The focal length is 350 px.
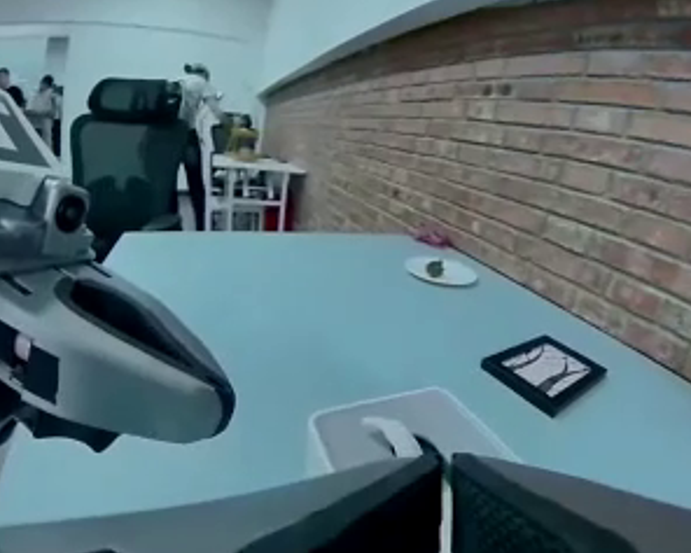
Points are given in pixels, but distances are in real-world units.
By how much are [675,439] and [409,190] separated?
104.5cm

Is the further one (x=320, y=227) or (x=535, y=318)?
(x=320, y=227)

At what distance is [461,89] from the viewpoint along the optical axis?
903 mm

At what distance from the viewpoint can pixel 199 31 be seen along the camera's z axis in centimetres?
395.6

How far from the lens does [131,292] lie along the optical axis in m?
0.178

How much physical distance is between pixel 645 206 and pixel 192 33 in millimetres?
5166

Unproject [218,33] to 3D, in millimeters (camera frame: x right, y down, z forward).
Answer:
(-1714, -2957, 3985)

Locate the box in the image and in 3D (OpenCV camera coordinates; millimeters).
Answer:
[360, 437], at (7, 108, 226)

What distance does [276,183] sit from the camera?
2.542 m

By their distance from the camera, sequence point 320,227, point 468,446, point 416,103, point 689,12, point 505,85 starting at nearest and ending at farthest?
point 468,446, point 689,12, point 505,85, point 416,103, point 320,227

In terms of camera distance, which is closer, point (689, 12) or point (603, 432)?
point (603, 432)

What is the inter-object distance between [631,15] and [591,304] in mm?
571

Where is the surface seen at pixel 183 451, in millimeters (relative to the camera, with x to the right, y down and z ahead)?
(-139, 140, 275)

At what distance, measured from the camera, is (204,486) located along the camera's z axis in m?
0.246

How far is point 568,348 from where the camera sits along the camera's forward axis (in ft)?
1.420

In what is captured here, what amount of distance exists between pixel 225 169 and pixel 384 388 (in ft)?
7.511

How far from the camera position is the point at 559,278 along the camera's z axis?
0.620 m

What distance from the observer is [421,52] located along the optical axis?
109.1 centimetres
